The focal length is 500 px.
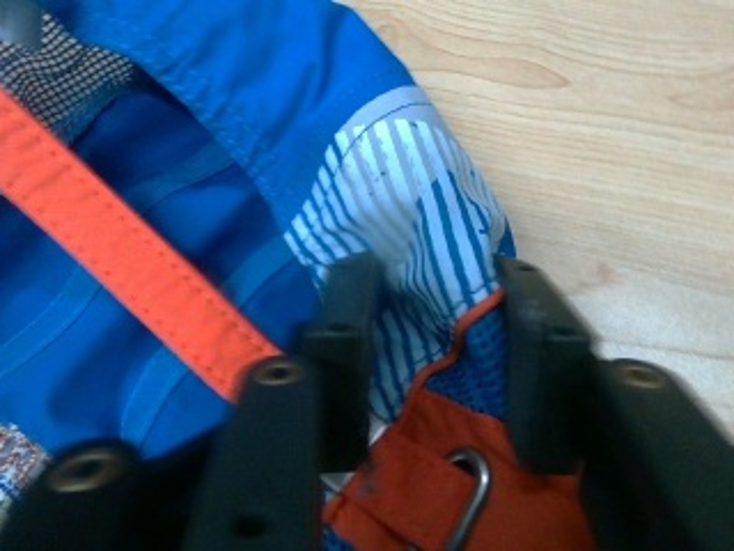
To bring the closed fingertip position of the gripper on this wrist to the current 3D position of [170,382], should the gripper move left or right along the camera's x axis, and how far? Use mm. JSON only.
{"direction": "left", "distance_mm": 48}

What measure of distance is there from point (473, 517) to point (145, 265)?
0.068 meters

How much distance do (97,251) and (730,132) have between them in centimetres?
15.8

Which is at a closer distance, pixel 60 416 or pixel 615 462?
pixel 615 462

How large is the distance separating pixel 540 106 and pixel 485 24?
38 millimetres

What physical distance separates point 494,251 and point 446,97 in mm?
70

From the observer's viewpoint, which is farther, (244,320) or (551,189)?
(551,189)

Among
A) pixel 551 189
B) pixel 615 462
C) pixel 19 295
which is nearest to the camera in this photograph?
pixel 615 462

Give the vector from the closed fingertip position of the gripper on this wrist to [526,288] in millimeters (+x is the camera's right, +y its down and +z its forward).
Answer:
(15, -4, -30)

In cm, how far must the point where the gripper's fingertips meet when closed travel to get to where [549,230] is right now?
4.0

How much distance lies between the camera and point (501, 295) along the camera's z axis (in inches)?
3.38

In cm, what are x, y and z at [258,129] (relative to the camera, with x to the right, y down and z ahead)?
(-2.2, -3.0, 10.2)

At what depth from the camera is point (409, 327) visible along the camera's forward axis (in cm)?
9.3

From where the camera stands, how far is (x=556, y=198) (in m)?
0.128

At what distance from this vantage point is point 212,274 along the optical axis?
4.00 inches

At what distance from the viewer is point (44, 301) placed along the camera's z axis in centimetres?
10.0

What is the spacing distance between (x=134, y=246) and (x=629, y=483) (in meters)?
0.082

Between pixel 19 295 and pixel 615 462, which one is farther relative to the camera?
pixel 19 295

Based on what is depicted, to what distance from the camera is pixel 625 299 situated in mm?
115

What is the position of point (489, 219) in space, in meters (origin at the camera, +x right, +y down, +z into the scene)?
(0.023, -0.011, 0.094)

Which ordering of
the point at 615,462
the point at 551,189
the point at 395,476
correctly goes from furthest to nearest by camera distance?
the point at 551,189 → the point at 395,476 → the point at 615,462

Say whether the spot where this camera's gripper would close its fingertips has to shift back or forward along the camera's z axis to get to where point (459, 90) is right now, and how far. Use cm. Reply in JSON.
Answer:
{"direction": "forward", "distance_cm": 3.4}

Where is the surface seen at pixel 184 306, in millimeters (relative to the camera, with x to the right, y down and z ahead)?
(-31, 5, 85)

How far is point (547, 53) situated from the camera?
150mm

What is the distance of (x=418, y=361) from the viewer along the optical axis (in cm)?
9.0

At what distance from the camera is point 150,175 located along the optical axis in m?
0.114

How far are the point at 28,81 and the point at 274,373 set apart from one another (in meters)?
0.095
